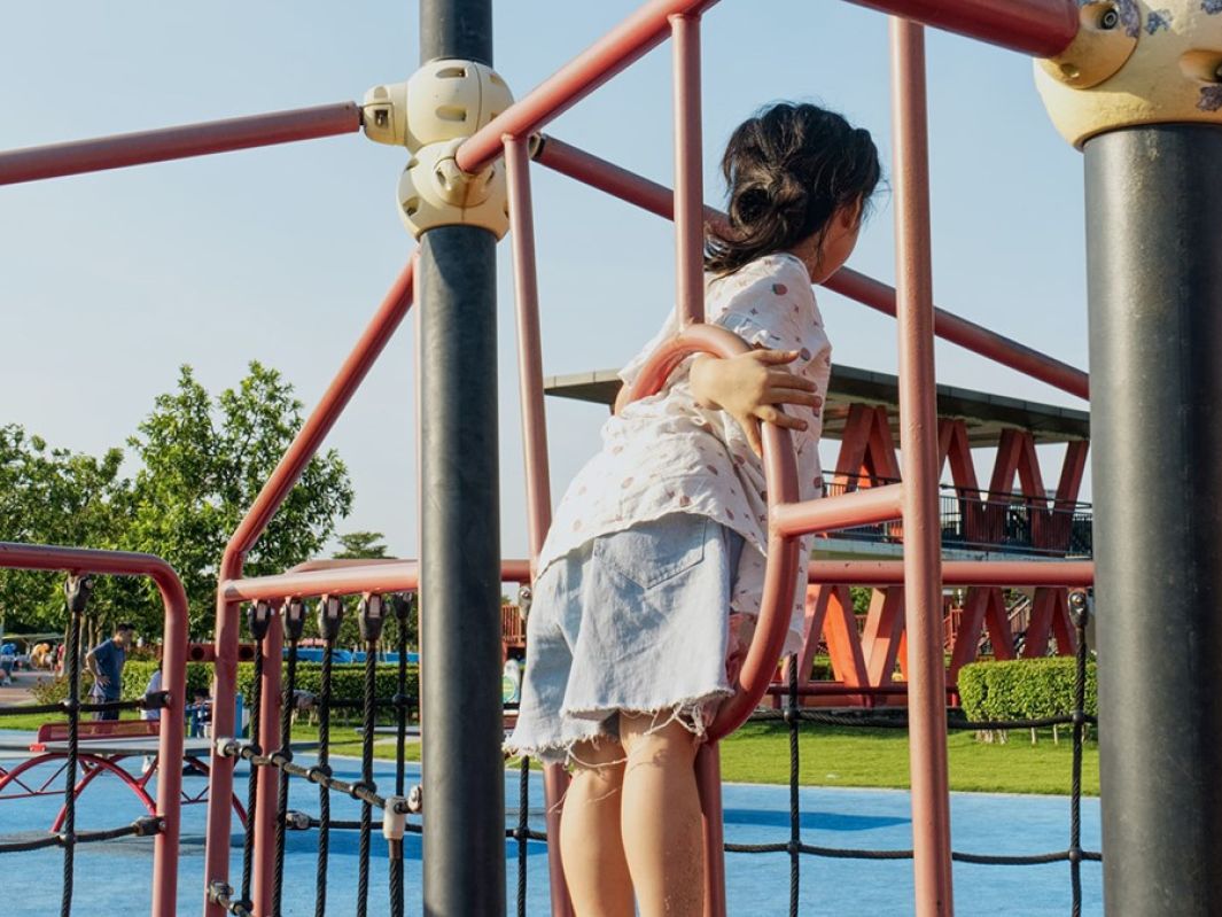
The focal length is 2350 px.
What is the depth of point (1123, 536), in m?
2.500
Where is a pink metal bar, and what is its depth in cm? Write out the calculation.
Position in the image: (917, 473)
Edges: (896, 18), (931, 914)
Span in pixels = √((931 - 896)² + (914 - 18)²) = 897 px
True span ≈ 102.0 cm
Depth = focal length · true span / span in pixels = 2350 · 102.0 / 897 = 267.2 cm
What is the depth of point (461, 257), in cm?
396.0
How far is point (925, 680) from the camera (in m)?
2.672
